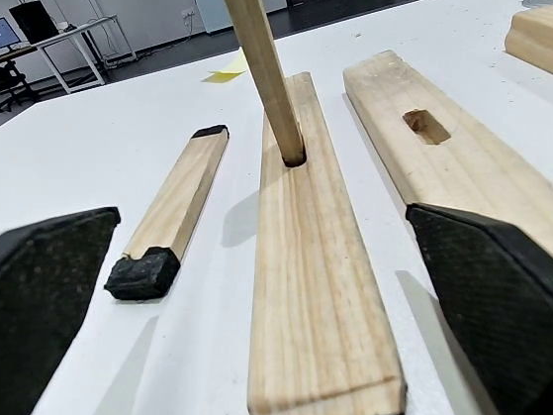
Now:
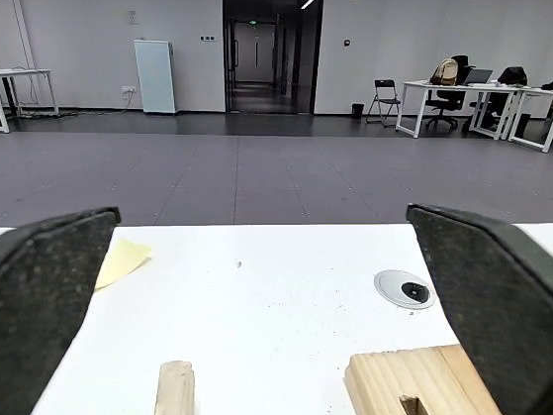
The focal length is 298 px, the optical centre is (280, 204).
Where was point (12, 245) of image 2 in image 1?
on the gripper
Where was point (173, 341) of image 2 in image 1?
[317, 77]
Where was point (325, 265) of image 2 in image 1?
[455, 15]
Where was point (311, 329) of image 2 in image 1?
[453, 43]
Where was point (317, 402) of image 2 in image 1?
[478, 65]
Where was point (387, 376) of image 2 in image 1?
out of view
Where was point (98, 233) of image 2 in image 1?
on the gripper
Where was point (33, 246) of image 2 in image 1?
on the gripper
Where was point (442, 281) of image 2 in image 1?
on the gripper
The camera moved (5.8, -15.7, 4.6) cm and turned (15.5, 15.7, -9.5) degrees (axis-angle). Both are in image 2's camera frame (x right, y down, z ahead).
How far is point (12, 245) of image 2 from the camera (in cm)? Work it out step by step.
In image 1: it moves with the camera, so can't triangulate
Estimated depth ≈ 5.7 cm
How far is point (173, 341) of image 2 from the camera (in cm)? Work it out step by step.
In image 1: (317, 77)
Lens distortion: small
With the camera's turn undone = (317, 77) rotated by (-15.5, -15.7, 9.5) degrees = (248, 165)
Shift in y = 165 - 341 = -176 px
Pixels from centre = 165 - 204 = -39 px
Depth = (focal length · move down - pixels from centre · move ahead) / shift = (298 · (-15.7) - (-39) · 4.6) / (-176) = (-4678.6 - (-179.4)) / (-176) = -4499.2 / (-176) = 25.6 cm
